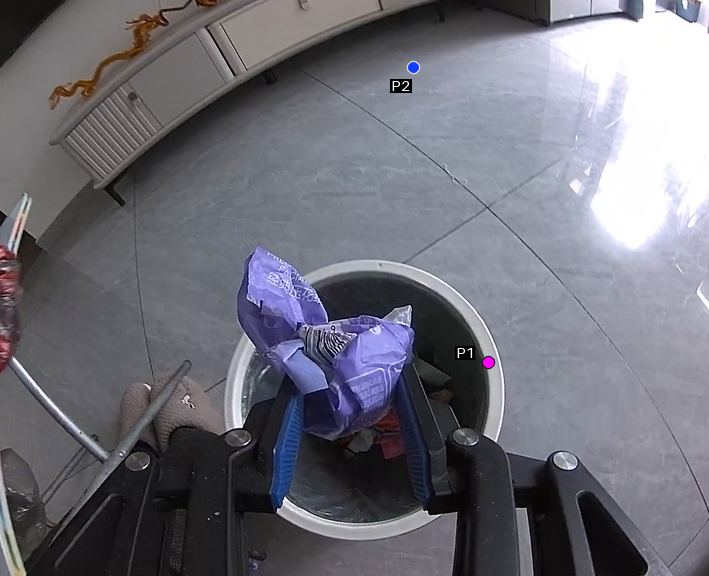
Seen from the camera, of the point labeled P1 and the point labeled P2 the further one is the point labeled P2.
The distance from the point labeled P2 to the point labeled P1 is 104 cm.
